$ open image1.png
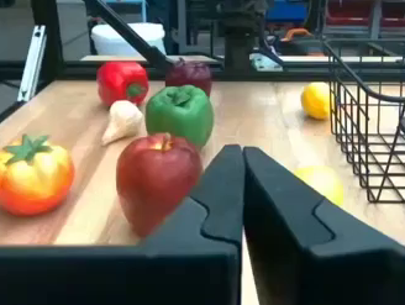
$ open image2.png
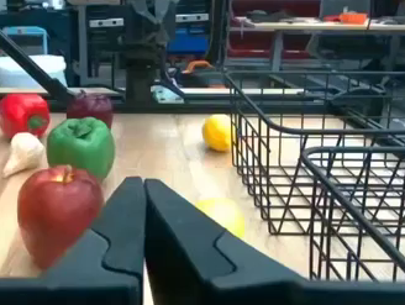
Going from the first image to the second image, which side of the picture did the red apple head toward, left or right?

Left

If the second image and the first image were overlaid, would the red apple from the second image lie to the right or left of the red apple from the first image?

Left

